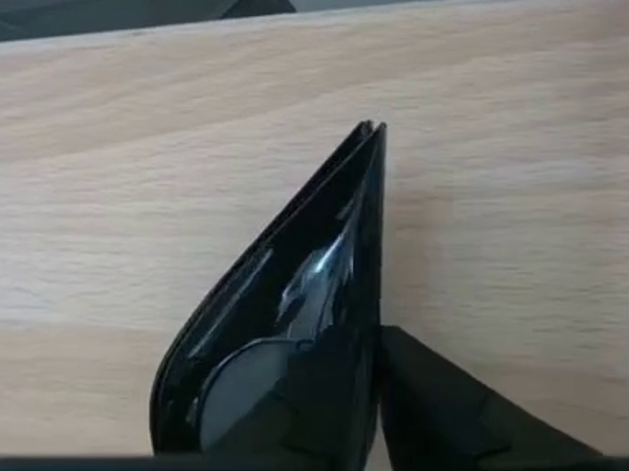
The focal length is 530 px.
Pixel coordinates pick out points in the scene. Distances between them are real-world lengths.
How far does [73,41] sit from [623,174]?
0.152 metres

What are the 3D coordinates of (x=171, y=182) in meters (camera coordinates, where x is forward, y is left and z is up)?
(0.144, 0.038, 0.014)

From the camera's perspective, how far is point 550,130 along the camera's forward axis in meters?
0.117

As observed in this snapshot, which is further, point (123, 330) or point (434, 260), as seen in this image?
point (123, 330)

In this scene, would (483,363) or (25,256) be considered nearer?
(483,363)

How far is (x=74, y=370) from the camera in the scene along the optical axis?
0.150 m

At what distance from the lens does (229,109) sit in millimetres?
141

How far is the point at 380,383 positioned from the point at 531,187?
55 millimetres

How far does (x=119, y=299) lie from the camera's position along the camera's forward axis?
0.482 feet

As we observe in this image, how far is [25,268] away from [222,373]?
7.4 centimetres

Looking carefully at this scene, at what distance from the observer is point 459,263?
12.0cm

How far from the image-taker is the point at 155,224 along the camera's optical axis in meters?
0.145

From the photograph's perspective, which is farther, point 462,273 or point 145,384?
point 145,384

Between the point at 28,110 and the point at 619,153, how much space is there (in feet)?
0.526

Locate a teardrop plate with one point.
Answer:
[280, 352]

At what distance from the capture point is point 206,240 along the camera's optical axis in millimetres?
140

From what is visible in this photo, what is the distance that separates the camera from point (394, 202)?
0.125m

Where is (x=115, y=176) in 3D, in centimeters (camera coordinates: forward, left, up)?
(14.9, 5.6, 1.6)
